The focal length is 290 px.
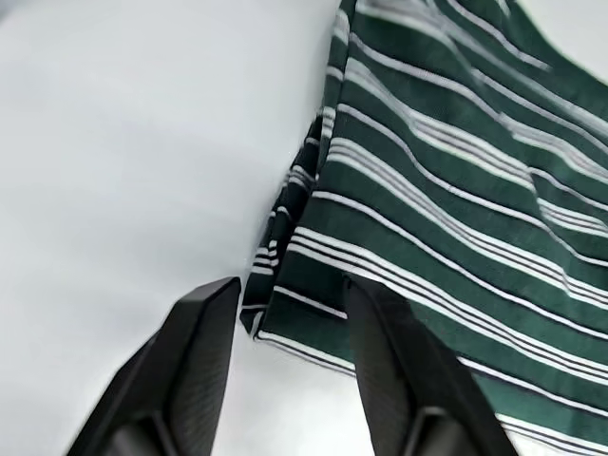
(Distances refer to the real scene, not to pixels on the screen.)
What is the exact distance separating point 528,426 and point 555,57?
20.9 cm

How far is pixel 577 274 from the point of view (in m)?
0.159

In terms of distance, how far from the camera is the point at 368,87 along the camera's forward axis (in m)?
0.123

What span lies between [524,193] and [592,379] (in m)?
0.106

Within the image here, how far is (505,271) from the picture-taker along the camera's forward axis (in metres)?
0.143

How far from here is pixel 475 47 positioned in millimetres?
151

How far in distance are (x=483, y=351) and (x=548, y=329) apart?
0.144 feet

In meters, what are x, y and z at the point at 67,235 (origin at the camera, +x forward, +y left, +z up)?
(0.103, 0.084, 0.004)

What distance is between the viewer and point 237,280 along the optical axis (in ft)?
0.322

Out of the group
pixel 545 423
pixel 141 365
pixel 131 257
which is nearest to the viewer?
pixel 141 365

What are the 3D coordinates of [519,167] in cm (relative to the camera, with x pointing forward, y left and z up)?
(14.5, -10.9, 4.0)

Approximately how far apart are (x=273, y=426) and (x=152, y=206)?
0.308ft

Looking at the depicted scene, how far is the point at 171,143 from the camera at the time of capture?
0.373ft

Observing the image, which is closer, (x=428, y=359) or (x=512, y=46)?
(x=428, y=359)

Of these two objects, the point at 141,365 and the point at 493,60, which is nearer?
the point at 141,365

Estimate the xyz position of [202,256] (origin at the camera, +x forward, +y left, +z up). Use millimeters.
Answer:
(113, 39, -4)

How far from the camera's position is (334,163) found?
0.113 meters

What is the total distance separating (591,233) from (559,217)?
0.024 metres

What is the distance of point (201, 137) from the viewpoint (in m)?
0.117

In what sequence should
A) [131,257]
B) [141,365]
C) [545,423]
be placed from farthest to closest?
[545,423], [131,257], [141,365]

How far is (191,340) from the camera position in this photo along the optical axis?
0.210 feet

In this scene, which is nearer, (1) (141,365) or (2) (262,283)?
(1) (141,365)

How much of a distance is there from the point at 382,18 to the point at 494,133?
3.01 inches
